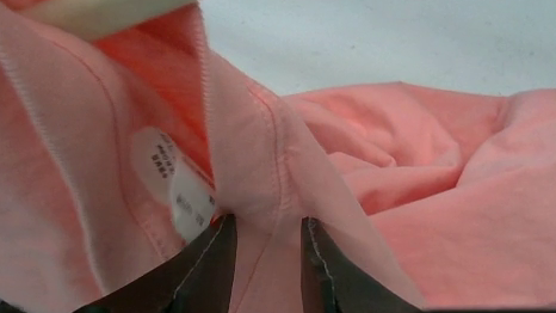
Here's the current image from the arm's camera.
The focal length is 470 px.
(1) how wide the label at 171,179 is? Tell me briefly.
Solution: To fit around the label at 171,179, the fingers should spread 0.5 inches.
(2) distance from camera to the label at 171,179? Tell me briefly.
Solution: The label at 171,179 appears at a camera distance of 5.0 inches.
